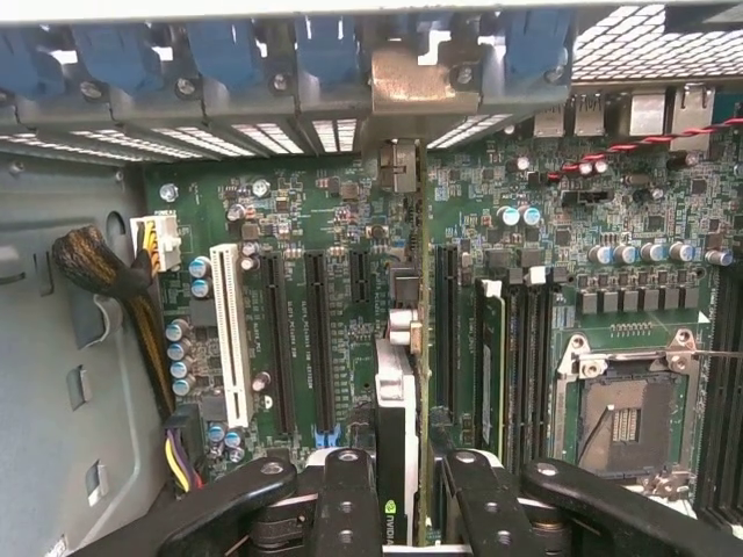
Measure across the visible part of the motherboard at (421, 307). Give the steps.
Real size ≈ 27.5 cm
Edges: (163, 303), (714, 312)
Size in the image = sqrt((714 - 163)^2 + (312 - 303)^2) = 551 px
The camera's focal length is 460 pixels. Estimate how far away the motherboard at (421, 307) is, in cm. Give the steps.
Depth = focal length * real size / size in the image = 460 * 27.5 / 551 = 23.0 cm
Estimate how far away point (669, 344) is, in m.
0.233
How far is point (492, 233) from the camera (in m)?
0.218
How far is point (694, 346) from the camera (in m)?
0.233
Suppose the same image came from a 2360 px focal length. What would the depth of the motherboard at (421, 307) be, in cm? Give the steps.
Depth = focal length * real size / size in the image = 2360 * 27.5 / 551 = 117.8 cm
